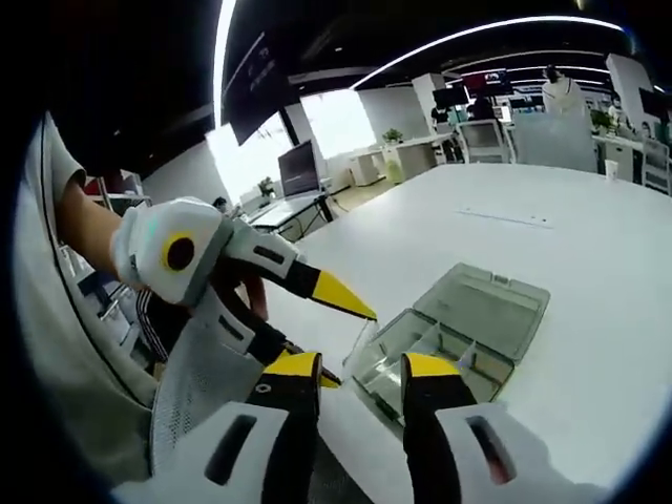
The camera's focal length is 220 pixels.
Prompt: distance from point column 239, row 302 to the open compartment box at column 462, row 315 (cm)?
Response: 26.4 cm.

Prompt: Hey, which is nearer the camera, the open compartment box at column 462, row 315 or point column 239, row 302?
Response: Point column 239, row 302.

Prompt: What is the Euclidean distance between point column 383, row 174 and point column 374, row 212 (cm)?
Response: 425.8 cm.

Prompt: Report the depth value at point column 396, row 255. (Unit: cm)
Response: 49.9 cm.

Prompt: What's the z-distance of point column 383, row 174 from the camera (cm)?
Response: 469.0 cm.

